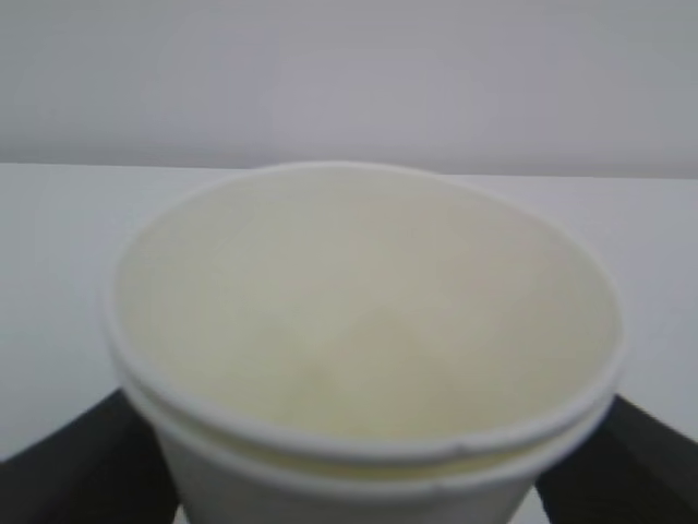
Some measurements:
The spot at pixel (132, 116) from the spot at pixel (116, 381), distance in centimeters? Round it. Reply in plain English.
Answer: Straight-line distance, the spot at pixel (132, 116) to the spot at pixel (116, 381): 20 centimeters.
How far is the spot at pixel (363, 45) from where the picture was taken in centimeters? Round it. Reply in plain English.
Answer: The spot at pixel (363, 45) has a depth from the camera of 31 centimeters.
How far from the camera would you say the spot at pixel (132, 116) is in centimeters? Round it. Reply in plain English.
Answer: The spot at pixel (132, 116) lies at roughly 32 centimeters from the camera.
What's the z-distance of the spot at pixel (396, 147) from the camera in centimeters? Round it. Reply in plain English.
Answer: Along the camera's viewing axis, the spot at pixel (396, 147) is 34 centimeters out.
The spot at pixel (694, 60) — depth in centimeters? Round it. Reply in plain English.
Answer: From the viewpoint of this photo, the spot at pixel (694, 60) is 33 centimeters away.
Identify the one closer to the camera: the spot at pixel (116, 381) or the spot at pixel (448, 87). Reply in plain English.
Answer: Of the spot at pixel (116, 381) and the spot at pixel (448, 87), the lower depth value goes to the spot at pixel (116, 381).
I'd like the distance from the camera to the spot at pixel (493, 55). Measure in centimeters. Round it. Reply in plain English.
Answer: The camera is separated from the spot at pixel (493, 55) by 31 centimeters.
